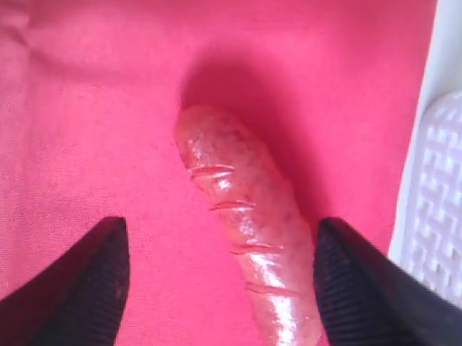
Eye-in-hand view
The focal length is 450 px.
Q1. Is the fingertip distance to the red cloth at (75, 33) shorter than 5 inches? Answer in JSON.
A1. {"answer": true}

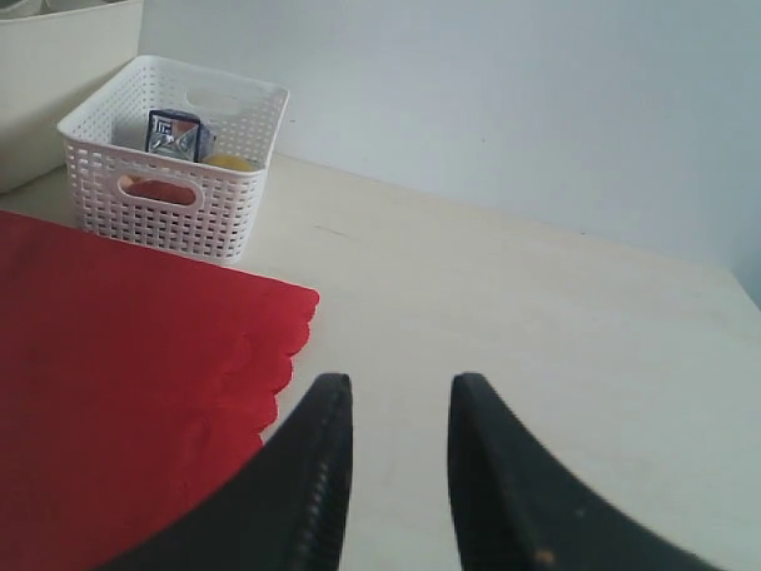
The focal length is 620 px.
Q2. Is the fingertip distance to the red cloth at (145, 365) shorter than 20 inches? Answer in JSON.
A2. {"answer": true}

